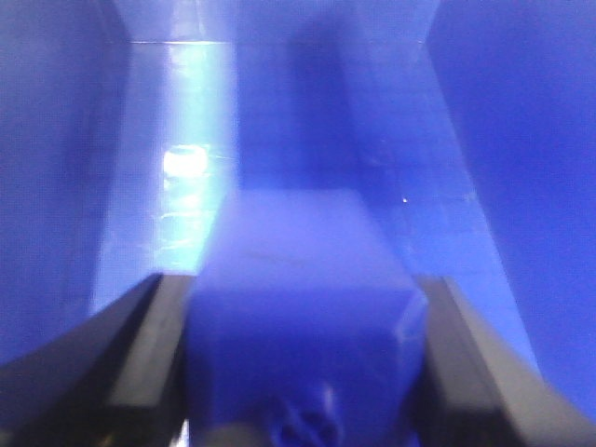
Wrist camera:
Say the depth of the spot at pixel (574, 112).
10.1 inches

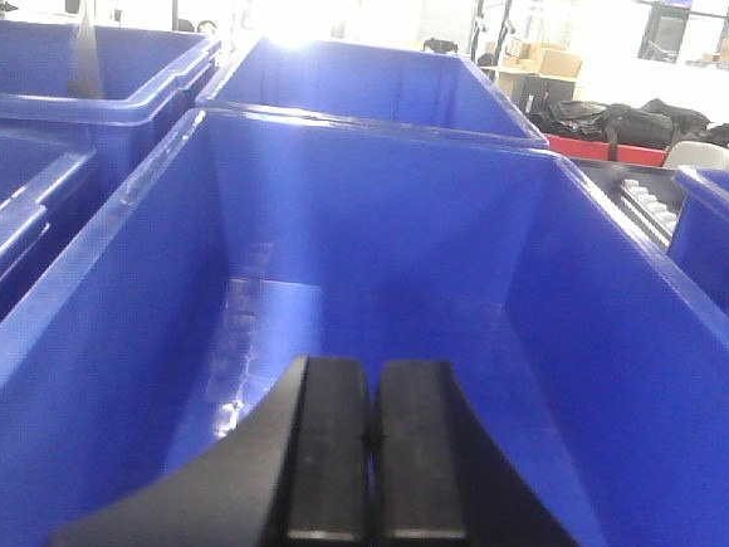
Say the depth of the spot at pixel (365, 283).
24.4 inches

